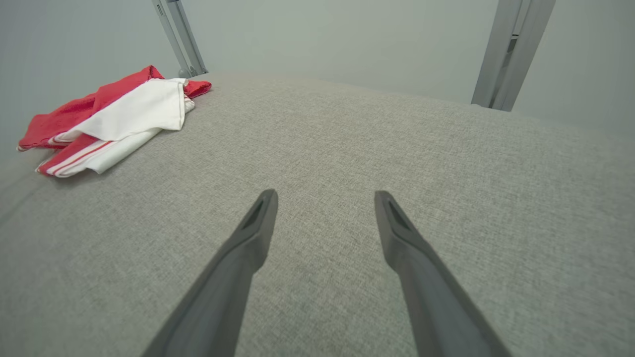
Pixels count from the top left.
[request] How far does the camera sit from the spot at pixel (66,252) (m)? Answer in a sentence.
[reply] The spot at pixel (66,252) is at a depth of 0.165 m.
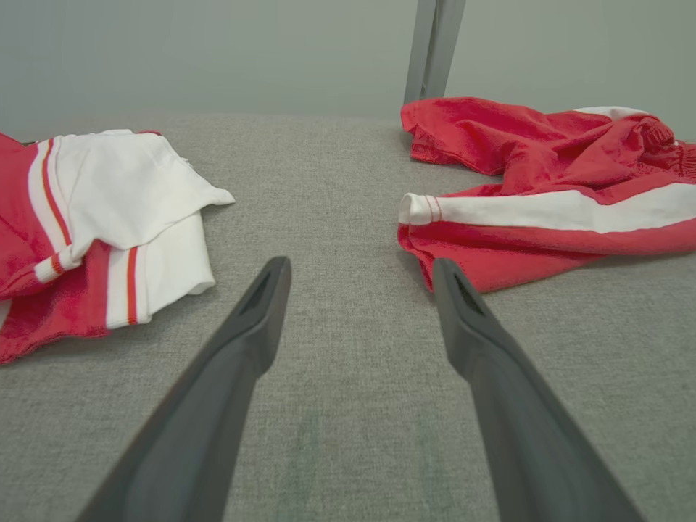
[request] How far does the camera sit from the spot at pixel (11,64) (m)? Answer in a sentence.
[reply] The spot at pixel (11,64) is at a depth of 0.557 m.
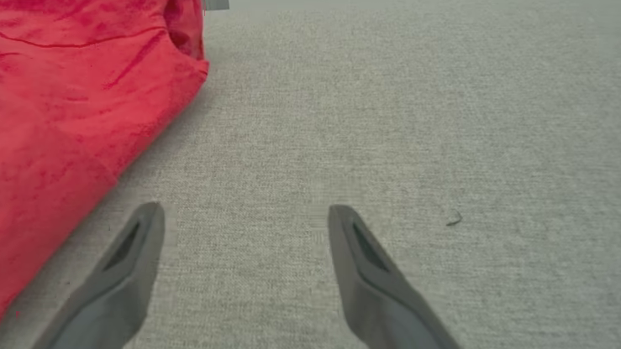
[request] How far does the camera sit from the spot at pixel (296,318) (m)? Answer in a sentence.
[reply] The spot at pixel (296,318) is at a depth of 0.142 m.
